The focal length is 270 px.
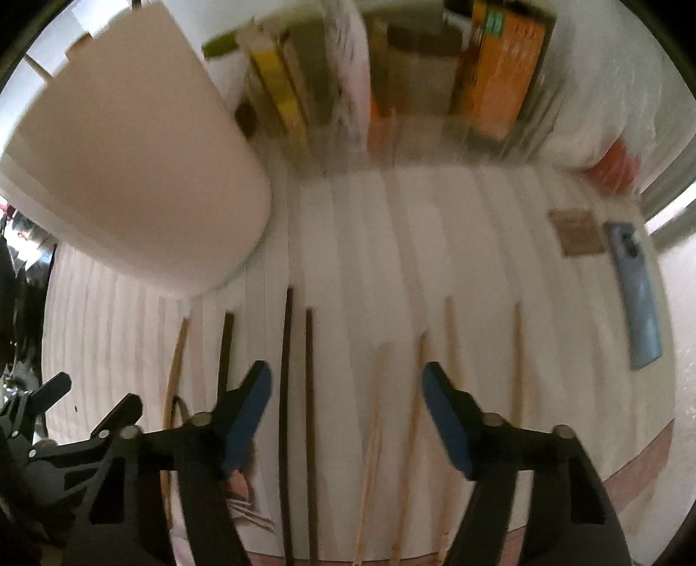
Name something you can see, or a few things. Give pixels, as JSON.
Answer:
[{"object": "brown card", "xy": [577, 231]}, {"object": "phone", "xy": [635, 296]}, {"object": "holder", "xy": [131, 174]}]

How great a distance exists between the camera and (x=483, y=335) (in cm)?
17.7

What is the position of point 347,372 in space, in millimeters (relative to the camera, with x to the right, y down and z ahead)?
(-1, 53, 182)

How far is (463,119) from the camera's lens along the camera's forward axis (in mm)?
170

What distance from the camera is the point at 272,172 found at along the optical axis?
0.230 m

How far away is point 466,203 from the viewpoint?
0.669 feet

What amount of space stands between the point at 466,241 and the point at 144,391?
0.318 metres

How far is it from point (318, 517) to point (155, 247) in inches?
8.90

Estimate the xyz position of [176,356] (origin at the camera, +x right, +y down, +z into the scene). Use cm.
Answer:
(-14.9, 5.2, 19.4)

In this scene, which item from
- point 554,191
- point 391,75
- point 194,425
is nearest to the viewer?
point 194,425

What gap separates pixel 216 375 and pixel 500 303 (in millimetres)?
229

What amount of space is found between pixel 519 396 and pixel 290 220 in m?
0.231

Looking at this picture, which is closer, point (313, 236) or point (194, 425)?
point (194, 425)

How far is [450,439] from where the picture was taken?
0.080 meters

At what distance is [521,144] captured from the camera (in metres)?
0.183

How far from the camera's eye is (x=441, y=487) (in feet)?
0.497

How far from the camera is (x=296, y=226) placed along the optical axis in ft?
0.702

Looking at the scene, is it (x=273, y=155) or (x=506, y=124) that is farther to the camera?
(x=273, y=155)
